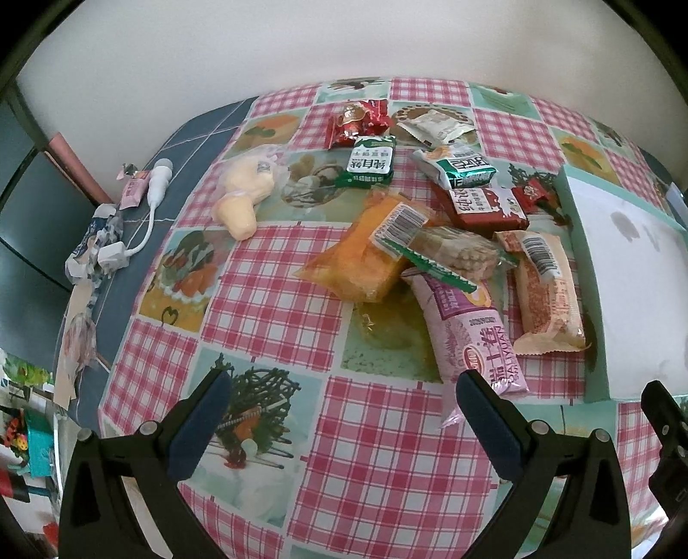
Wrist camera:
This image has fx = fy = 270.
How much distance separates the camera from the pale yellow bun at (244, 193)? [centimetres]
22.4 centimetres.
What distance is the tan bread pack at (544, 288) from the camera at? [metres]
0.133 metres.
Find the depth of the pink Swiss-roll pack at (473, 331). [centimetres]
13.1 centimetres.
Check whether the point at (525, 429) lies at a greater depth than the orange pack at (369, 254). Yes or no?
No.
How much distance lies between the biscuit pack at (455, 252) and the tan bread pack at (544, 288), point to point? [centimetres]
6.7 centimetres.
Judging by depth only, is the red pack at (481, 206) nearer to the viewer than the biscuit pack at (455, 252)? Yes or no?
No.
